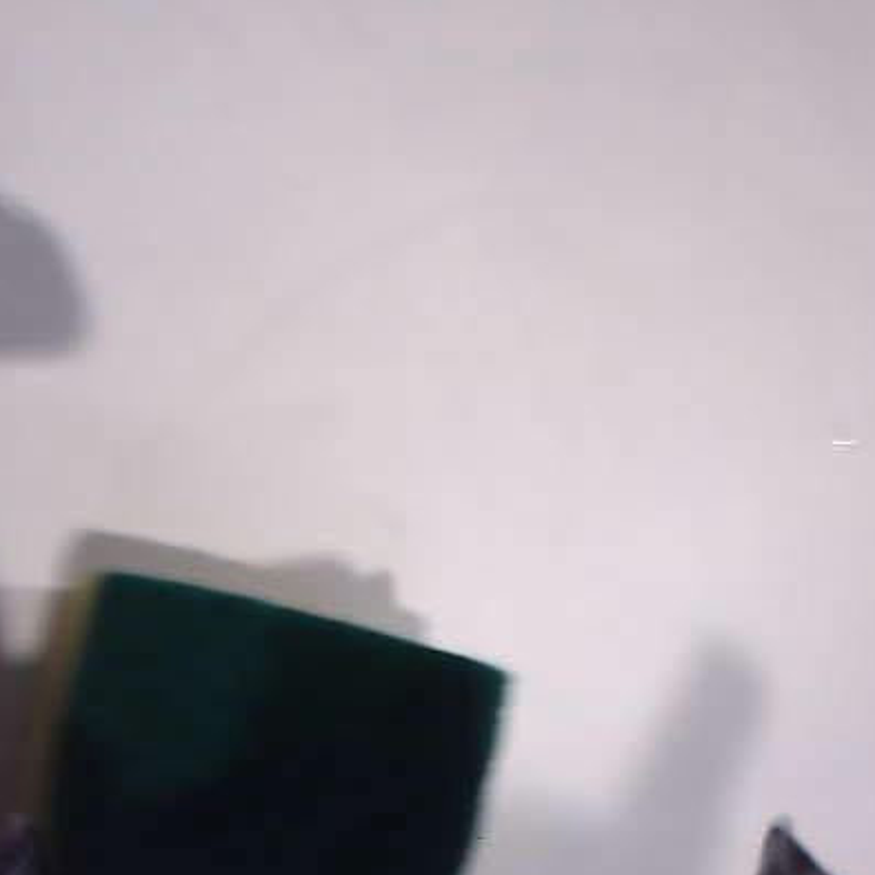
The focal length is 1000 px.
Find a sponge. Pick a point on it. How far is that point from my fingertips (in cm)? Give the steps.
Where the fingertips would meet: at (397, 864), depth ≈ 9.5 cm
Sponge: at (267, 793), depth ≈ 14.2 cm
Forward = object depth - fingertip depth = 14.2 - 9.5 = 4.7 cm
Right of the fingertips ≈ -2.3 cm
Down from the fingertips ≈ 0.9 cm
Total distance = √(forward² + right² + down²) = √(4.7² + (-2.3)² + 0.9²) = 5.3 cm
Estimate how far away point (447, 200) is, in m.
0.226
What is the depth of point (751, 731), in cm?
24.4
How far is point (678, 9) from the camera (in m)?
0.299
